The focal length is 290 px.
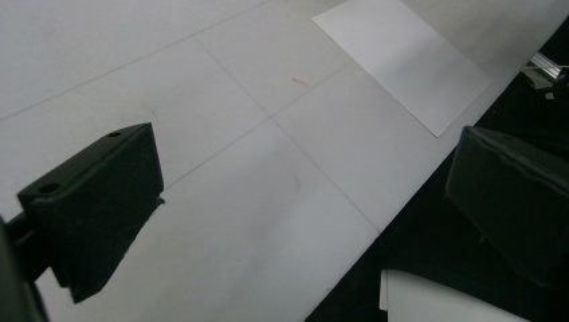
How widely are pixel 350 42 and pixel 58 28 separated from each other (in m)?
0.223

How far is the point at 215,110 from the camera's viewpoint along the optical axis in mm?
199

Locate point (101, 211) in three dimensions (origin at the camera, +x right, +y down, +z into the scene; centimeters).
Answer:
(-3.9, 1.1, 6.2)

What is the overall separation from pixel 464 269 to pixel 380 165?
3.96 inches

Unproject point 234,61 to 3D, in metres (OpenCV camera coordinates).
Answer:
(-0.037, -0.076, 0.221)

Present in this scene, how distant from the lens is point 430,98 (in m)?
0.246

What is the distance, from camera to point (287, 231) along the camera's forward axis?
0.174 meters

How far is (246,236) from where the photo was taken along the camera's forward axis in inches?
6.62

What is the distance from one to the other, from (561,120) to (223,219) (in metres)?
0.321

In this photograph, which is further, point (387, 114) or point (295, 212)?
point (387, 114)

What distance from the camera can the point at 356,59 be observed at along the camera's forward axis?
0.247 meters

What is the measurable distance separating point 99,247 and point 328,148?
0.162 metres

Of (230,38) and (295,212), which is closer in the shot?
(295,212)

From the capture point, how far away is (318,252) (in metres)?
0.173

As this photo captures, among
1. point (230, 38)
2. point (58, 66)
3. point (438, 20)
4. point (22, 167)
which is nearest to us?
point (22, 167)

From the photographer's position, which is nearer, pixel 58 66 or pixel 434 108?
pixel 58 66

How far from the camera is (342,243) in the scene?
17.8cm

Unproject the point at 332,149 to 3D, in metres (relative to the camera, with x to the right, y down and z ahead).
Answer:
(0.035, -0.008, 0.205)

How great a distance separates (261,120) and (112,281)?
12.8cm

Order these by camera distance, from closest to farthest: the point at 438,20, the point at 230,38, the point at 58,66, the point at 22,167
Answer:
1. the point at 22,167
2. the point at 58,66
3. the point at 230,38
4. the point at 438,20

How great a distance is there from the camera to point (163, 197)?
16.8 centimetres

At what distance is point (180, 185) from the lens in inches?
6.80

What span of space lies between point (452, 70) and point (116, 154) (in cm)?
29.2
